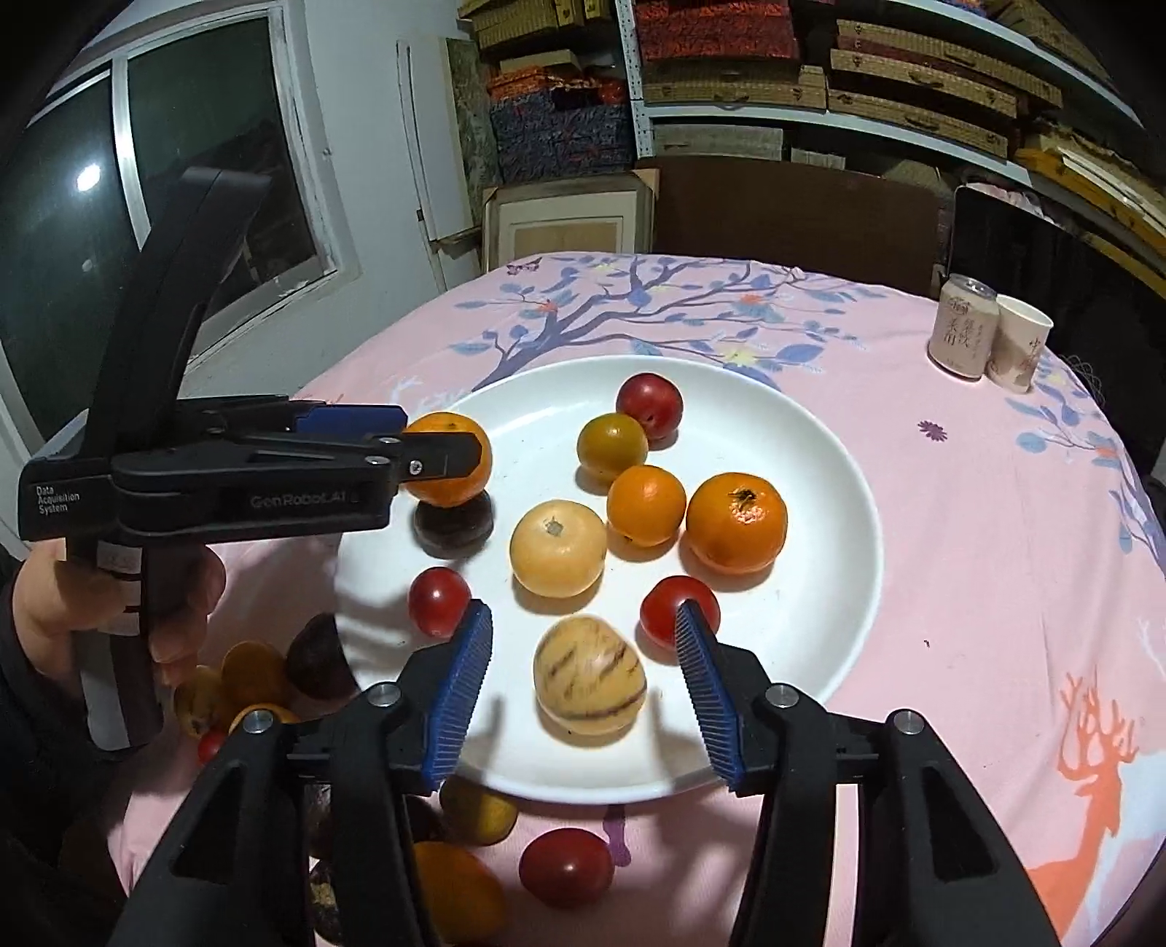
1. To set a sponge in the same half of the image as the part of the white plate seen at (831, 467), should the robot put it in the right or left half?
Right
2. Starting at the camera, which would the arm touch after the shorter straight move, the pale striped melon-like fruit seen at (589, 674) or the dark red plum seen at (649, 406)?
The pale striped melon-like fruit
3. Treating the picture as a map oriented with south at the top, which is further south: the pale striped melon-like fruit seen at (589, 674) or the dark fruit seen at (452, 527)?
The dark fruit
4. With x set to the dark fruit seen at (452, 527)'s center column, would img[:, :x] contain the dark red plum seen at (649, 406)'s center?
No
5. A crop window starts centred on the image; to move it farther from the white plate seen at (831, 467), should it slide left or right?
Left
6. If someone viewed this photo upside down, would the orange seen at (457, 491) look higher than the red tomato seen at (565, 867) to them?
No
